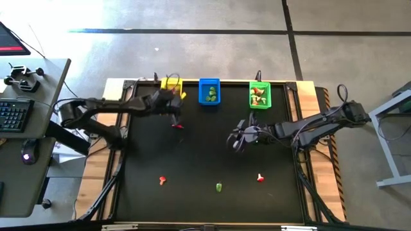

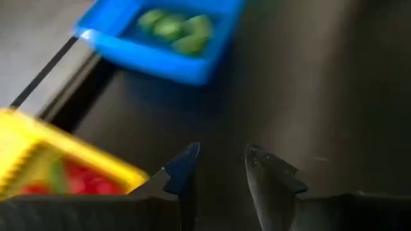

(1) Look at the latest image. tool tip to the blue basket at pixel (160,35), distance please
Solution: The blue basket at pixel (160,35) lies roughly 7.9 in from the fingertips.
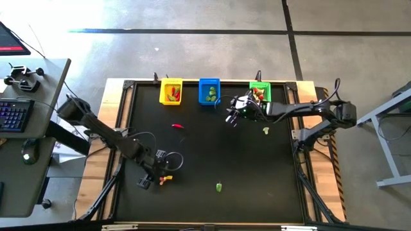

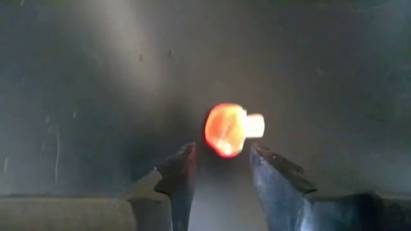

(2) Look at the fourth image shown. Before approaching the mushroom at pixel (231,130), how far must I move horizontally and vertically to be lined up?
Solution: To point right at the mushroom at pixel (231,130), I need to shift 0.2 in right and 0.2 in up.
